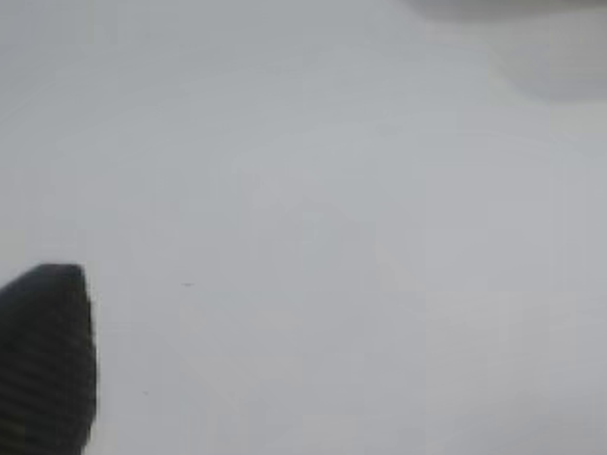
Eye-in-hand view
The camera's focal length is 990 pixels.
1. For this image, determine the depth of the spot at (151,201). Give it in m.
0.399 metres.
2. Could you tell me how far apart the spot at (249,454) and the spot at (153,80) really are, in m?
0.167 metres.
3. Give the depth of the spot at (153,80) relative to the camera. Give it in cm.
42.9 centimetres.
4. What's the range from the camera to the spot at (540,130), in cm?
39.2 centimetres.
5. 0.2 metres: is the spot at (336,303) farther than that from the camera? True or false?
True.
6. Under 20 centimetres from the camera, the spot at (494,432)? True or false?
False.
